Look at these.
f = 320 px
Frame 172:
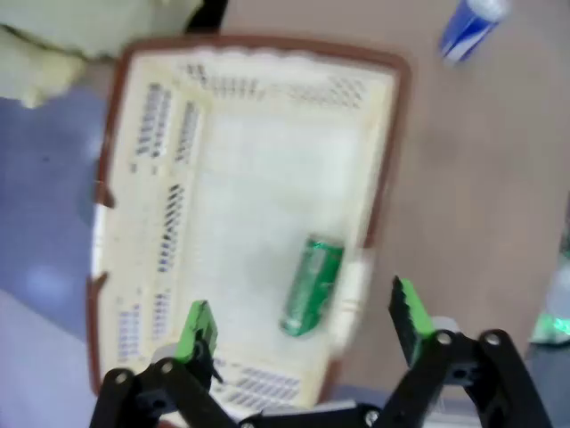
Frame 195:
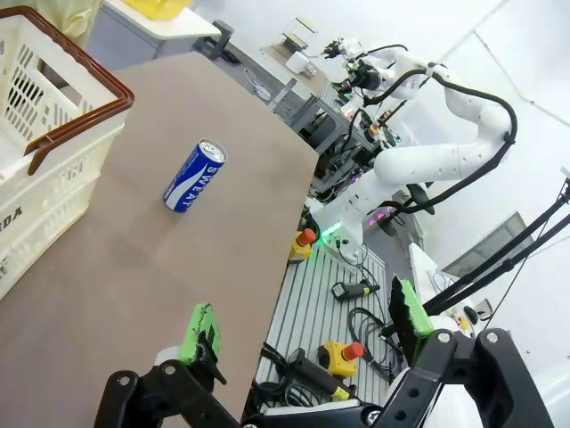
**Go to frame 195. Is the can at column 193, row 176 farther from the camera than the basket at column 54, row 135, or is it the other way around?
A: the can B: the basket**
A: the can

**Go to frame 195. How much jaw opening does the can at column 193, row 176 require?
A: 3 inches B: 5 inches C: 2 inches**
C: 2 inches

